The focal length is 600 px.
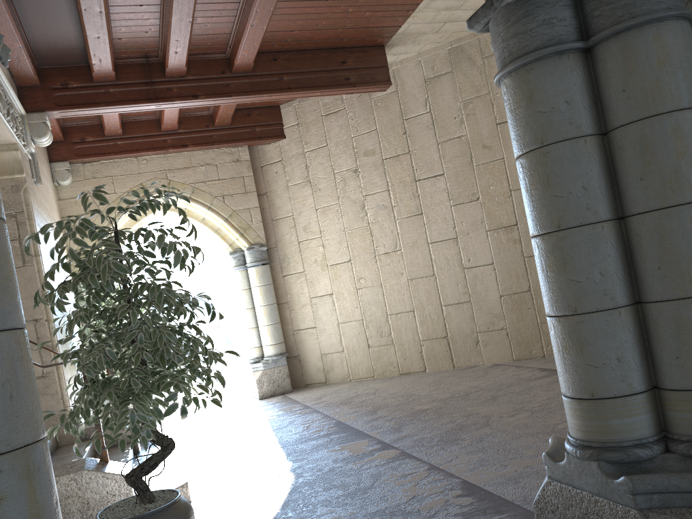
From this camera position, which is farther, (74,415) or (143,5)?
(143,5)

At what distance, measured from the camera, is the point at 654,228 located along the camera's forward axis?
154 centimetres

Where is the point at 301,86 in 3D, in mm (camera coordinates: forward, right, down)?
(5734, -418, -1620)

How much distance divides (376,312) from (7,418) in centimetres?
570

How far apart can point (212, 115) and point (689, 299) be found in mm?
6122

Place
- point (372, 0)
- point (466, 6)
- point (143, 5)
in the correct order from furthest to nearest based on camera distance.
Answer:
point (466, 6), point (372, 0), point (143, 5)

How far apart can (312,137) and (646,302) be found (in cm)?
577

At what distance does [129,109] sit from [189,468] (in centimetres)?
309

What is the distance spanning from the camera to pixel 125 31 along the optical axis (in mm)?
4782

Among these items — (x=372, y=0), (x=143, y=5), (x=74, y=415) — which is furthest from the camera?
(x=372, y=0)

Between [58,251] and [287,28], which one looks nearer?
[58,251]

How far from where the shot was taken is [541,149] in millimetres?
1653

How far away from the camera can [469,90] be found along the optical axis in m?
6.23

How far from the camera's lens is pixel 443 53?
634 cm

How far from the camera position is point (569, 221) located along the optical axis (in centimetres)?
162

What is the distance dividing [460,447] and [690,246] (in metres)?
2.25

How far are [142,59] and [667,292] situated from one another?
4890mm

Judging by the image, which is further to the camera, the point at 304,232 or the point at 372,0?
the point at 304,232

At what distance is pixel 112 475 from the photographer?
3018 millimetres

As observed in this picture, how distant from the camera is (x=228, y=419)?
591 centimetres

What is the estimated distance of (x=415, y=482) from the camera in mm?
2986

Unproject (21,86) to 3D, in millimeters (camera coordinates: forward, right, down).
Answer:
(4948, -2624, -1399)

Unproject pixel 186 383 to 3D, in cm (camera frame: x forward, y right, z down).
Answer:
(233, -62, 48)
